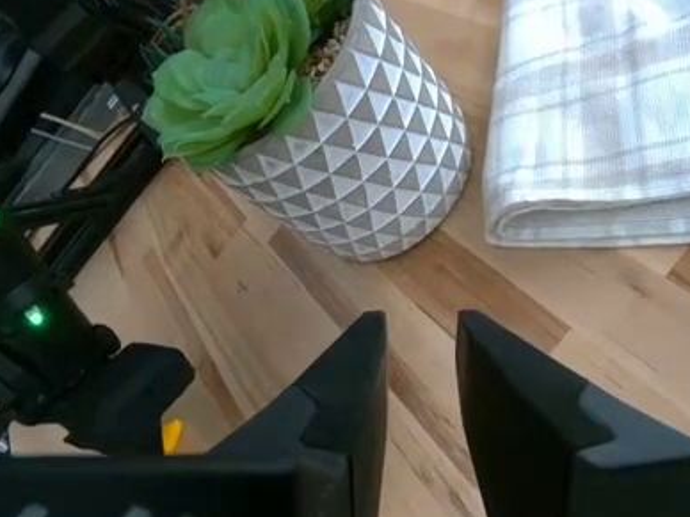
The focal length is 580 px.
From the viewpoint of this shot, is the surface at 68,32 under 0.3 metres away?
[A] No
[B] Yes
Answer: [A] No
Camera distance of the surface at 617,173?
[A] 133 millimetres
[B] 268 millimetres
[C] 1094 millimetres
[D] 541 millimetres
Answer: [B] 268 millimetres
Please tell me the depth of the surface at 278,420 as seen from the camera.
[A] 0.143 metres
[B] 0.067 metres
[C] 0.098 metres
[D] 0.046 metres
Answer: [B] 0.067 metres
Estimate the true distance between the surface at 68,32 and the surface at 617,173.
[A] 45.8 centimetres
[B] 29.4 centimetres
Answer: [A] 45.8 centimetres
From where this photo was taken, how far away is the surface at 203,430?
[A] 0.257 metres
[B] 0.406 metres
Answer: [B] 0.406 metres
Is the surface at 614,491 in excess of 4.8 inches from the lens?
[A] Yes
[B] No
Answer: [B] No
